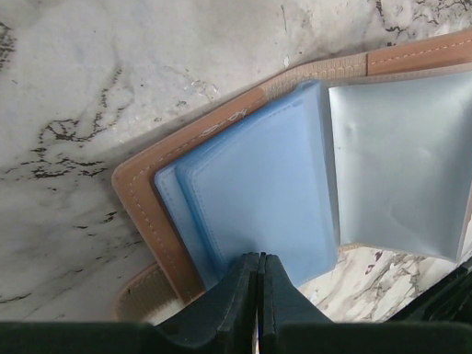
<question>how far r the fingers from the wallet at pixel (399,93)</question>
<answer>8.4 cm</answer>
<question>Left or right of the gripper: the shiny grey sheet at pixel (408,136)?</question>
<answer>Right</answer>
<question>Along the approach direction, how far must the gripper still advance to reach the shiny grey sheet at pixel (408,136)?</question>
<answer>3.0 cm</answer>
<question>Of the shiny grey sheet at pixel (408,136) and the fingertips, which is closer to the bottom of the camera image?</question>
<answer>The fingertips</answer>
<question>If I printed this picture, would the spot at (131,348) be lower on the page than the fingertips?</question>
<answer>Yes</answer>
